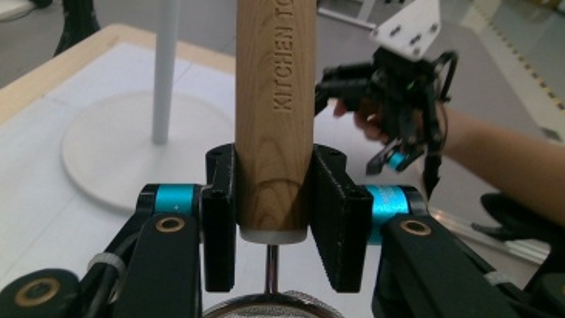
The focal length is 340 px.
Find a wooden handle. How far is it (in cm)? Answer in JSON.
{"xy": [275, 20], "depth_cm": 9.3}
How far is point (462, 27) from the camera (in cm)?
339.2
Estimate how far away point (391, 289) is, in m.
0.074
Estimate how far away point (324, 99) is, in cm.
38.3
